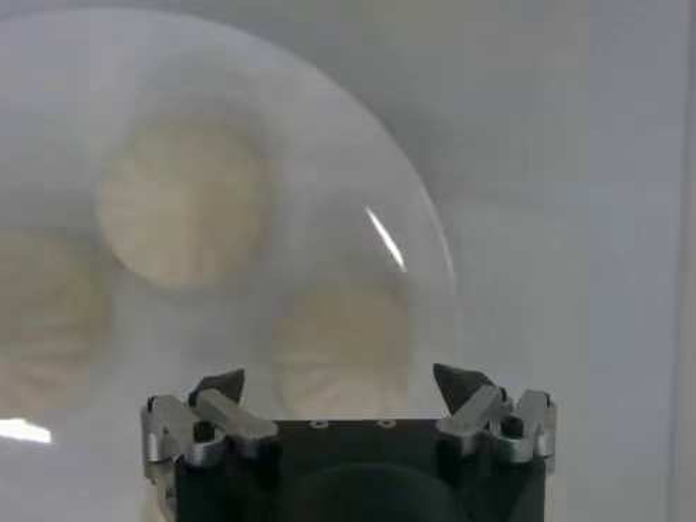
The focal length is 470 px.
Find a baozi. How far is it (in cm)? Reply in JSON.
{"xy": [343, 348], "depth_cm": 26.5}
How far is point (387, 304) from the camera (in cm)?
27.1
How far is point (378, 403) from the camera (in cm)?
27.3
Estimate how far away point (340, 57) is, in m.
0.273
